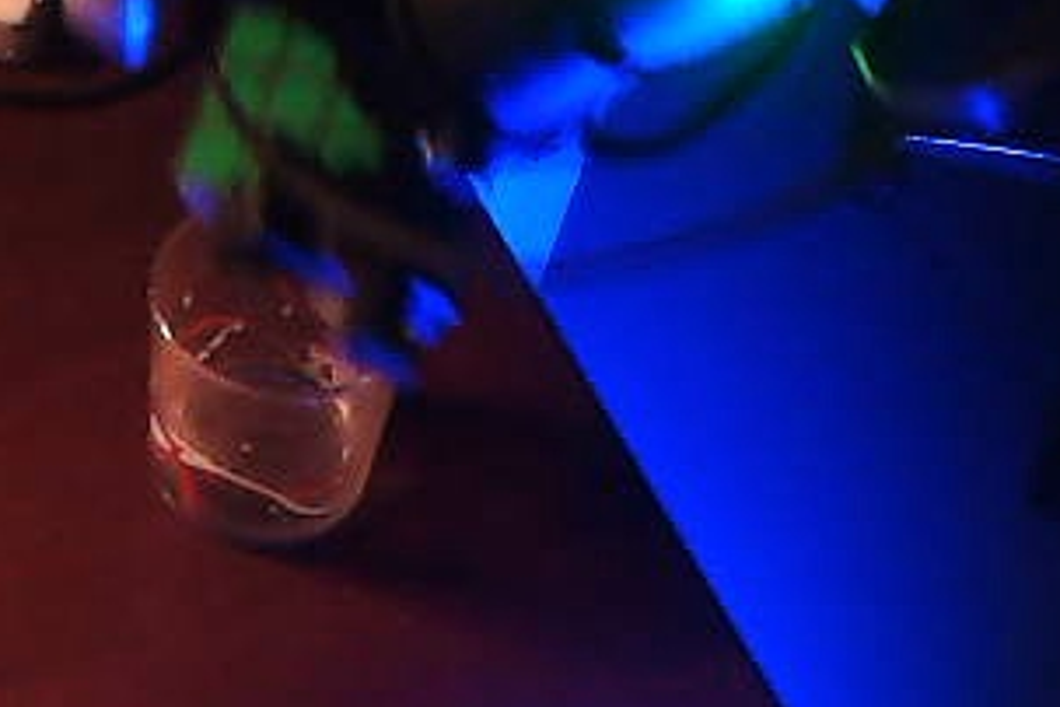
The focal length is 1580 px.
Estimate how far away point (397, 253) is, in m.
0.37
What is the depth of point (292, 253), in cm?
37.7
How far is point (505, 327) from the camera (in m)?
0.59
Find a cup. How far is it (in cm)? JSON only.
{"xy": [267, 421], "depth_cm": 46.0}
